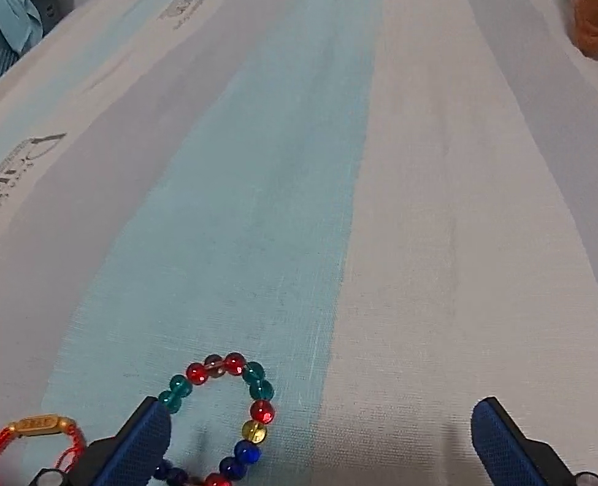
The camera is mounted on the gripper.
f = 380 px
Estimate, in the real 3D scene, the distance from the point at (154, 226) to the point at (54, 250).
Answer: About 8.4 centimeters.
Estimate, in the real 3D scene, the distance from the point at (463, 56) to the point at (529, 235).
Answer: About 29.5 centimeters.
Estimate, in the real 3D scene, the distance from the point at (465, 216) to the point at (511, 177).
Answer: About 6.4 centimeters.
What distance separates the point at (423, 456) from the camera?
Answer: Estimated at 12.8 centimeters.
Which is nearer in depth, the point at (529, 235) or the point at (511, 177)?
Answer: It's the point at (529, 235).
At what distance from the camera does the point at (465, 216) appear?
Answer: Somewhere near 21.4 centimeters.
